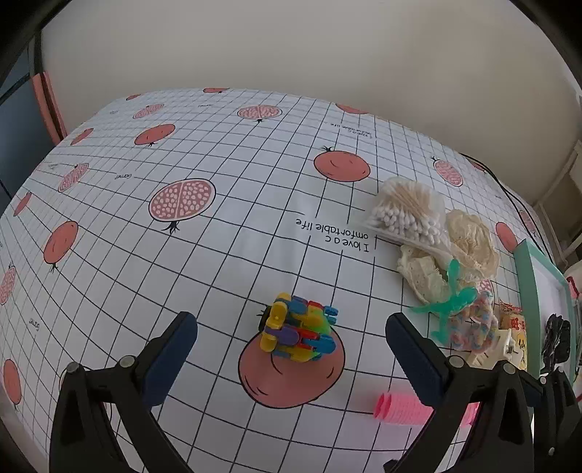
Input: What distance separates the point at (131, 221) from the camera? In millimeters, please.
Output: 182
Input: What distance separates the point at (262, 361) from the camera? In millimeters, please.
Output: 133
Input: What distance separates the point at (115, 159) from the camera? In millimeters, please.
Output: 237
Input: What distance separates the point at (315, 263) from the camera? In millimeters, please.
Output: 174
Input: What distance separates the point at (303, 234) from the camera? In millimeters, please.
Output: 188
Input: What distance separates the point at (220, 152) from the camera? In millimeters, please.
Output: 244
